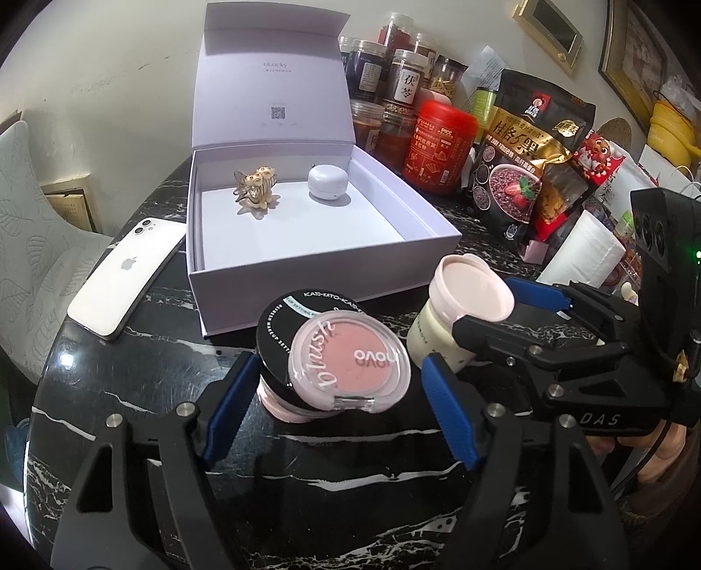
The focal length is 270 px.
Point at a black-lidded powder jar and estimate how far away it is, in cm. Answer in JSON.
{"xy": [281, 329], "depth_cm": 12.6}
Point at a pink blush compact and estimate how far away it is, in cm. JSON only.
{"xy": [351, 366], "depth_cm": 11.4}
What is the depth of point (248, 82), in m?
0.27
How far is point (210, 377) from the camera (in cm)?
15.2
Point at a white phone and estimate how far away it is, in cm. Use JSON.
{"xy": [127, 280], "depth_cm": 17.7}
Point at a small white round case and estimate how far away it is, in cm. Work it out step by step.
Location: (327, 182)
Opposite edges: (307, 183), (348, 183)
Size in the image = 348 - 307 = 41 px
Real size ~ 4.9 cm
Distance from the camera = focal length * real size / size in the image = 270 * 4.9 / 41 = 32.3 cm
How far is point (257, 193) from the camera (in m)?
0.27
